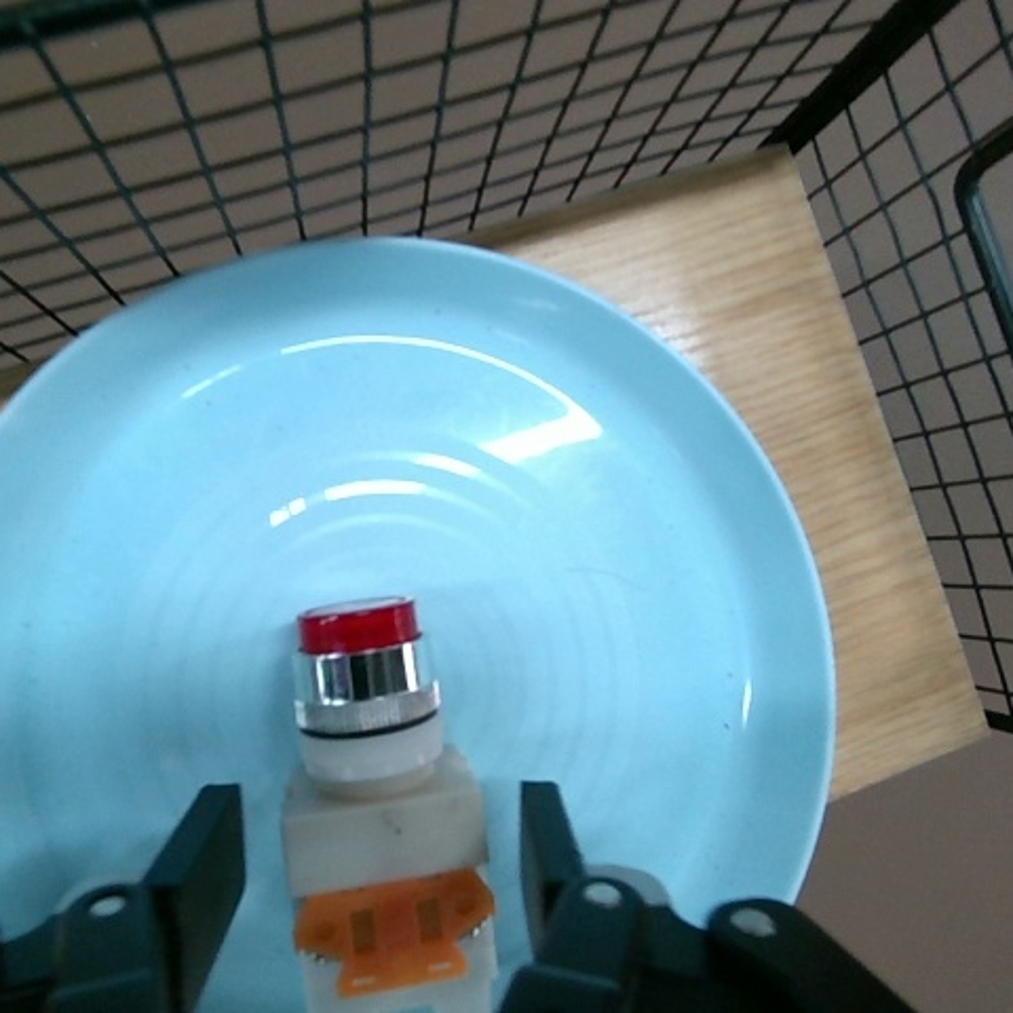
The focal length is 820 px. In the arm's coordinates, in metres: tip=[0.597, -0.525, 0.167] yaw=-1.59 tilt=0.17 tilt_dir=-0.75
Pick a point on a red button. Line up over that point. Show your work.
Red button: pixel (364, 708)
Where the gripper would land: (381, 824)
Error right in the image ≈ -0.003 m
Error up in the image ≈ 0.022 m
Image right, in the arm's axes = (cos(yaw), sin(yaw)) = (cos(-1.59), sin(-1.59)) = (-0.019, -1.000)
Image up, in the arm's axes = (-sin(yaw), cos(yaw)) = (1.000, -0.019)
Move = error right × image right + error up × image up = -0.003 × (-0.019, -1.000) + 0.022 × (1.000, -0.019) = (0.022, 0.003) m
Target = tip + move = (0.597, -0.525) + (0.022, 0.003) = (0.619, -0.522) m
Length of the move = √(0.022² + 0.003²) = 0.022 m
Lined up to begin with (within 0.02 m)? 0.022 ≥ 0.02, so no
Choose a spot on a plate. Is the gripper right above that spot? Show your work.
Plate: pixel (112, 589)
Where the gripper would land: (381, 824)
Error right in the image ≈ -0.062 m
Error up in the image ≈ 0.047 m
Image right, in the arm's axes = (cos(yaw), sin(yaw)) = (cos(-1.59), sin(-1.59)) = (-0.019, -1.000)
Image up, in the arm's axes = (-sin(yaw), cos(yaw)) = (1.000, -0.019)
Move = error right × image right + error up × image up = -0.062 × (-0.019, -1.000) + 0.047 × (1.000, -0.019) = (0.048, 0.061) m
Target = tip + move = (0.597, -0.525) + (0.048, 0.061) = (0.645, -0.464) m
Length of the move = √(0.048² + 0.061²) = 0.078 m
Lined up (within 0.02 m)? 0.078 ≥ 0.02, so no
